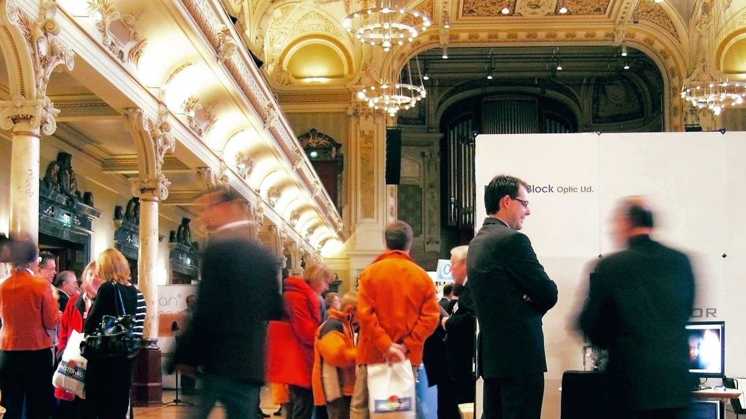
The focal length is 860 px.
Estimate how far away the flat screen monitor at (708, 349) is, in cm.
430.9
